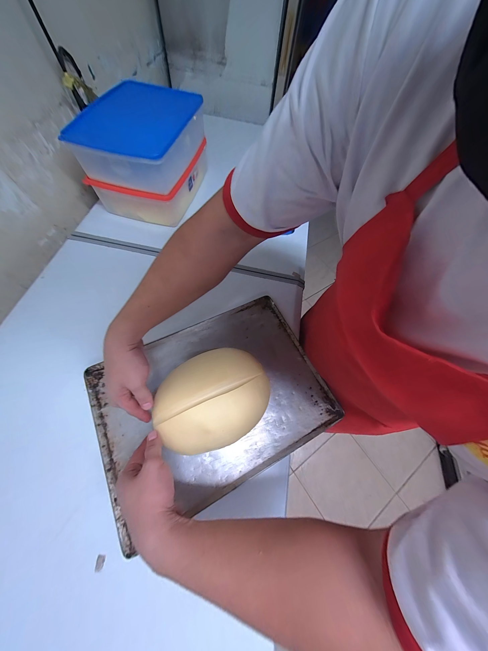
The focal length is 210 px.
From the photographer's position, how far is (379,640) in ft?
0.500

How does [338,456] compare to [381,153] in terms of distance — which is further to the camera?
[338,456]

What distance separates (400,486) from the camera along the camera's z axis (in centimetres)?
112.9

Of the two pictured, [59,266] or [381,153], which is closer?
[381,153]

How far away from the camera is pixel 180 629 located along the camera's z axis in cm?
34.0

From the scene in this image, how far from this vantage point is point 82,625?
33.6cm

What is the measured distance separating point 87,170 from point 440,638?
900 mm

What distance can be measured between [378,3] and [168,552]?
47.2 cm

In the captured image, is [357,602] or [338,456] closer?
[357,602]

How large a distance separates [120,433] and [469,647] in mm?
459

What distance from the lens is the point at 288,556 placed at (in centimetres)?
20.0

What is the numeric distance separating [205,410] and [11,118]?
803mm

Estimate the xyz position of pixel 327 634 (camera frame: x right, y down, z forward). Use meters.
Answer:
(0.065, 0.241, 0.163)

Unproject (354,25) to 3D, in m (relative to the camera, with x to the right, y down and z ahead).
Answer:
(0.074, -0.200, 0.139)

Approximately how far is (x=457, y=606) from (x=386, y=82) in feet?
1.102

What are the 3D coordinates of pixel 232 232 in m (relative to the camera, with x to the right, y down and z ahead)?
(-0.016, -0.124, 0.278)

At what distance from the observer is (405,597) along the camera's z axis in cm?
14.4

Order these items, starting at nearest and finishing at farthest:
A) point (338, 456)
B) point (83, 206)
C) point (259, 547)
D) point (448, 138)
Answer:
point (448, 138) < point (259, 547) < point (83, 206) < point (338, 456)

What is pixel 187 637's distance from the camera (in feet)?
1.092

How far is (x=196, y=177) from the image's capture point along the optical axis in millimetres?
672

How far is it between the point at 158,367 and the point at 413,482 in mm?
1477

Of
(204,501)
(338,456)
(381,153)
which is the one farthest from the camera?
(338,456)

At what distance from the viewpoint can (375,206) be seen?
0.620 ft
